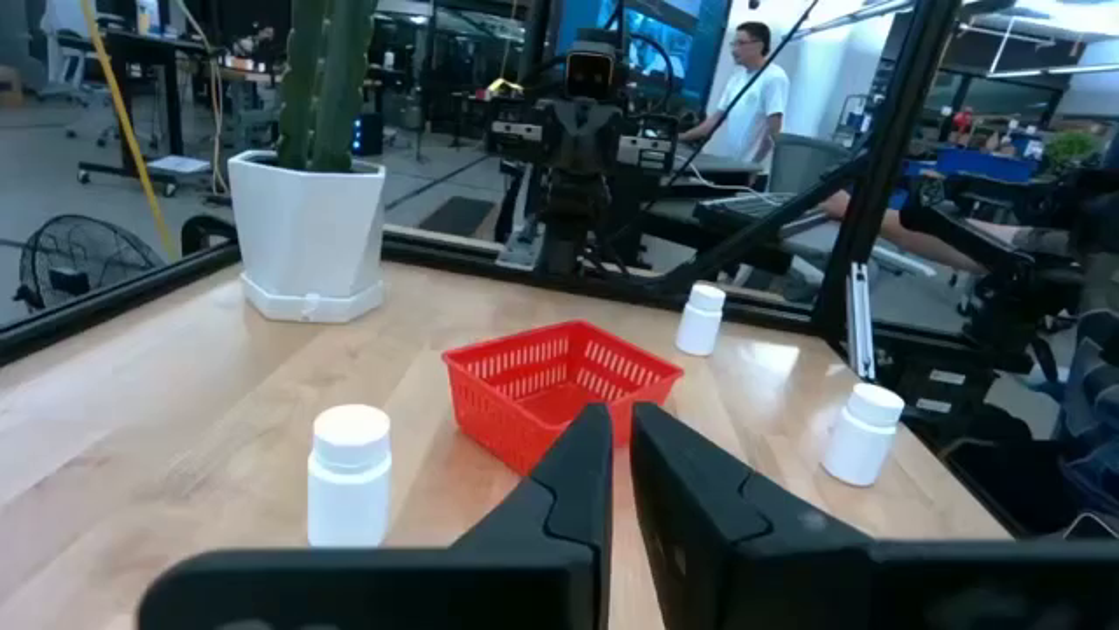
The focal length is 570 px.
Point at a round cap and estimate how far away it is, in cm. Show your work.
Pixel: (352, 426)
Edge pixels: (313, 436), (387, 436)
Apparent size = 387 - 313 = 74 px
Real size ≈ 3.4 cm
Depth = focal length · real size / apparent size = 570 · 3.4 / 74 = 26.2 cm
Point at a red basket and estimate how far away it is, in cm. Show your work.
Pixel: (530, 375)
Edge pixels: (457, 420), (674, 366)
Apparent size = √((674 - 457)² + (420 - 366)²) = 224 px
Real size ≈ 17.1 cm
Depth = focal length · real size / apparent size = 570 · 17.1 / 224 = 43.5 cm
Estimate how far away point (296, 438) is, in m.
0.372
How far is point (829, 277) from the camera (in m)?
0.725
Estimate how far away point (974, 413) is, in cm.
75.8
